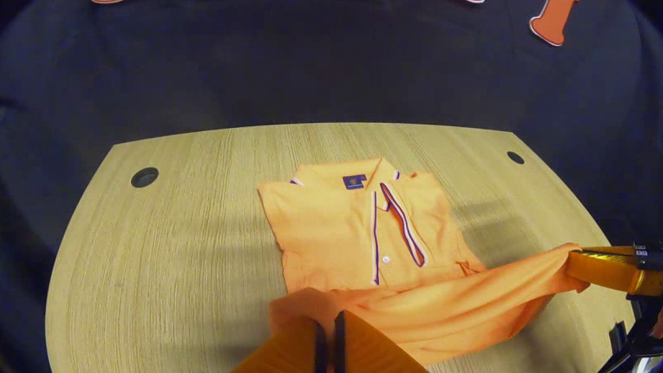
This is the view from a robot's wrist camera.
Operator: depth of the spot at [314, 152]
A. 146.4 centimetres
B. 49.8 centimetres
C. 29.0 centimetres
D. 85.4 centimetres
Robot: B
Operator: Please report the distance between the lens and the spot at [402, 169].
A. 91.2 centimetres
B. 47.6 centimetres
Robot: B
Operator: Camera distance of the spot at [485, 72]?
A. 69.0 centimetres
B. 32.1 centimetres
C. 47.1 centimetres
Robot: C
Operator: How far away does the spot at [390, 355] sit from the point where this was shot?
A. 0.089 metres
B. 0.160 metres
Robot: A
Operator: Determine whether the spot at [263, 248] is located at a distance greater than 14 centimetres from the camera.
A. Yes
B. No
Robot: A
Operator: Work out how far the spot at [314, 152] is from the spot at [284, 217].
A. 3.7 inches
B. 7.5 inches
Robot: B
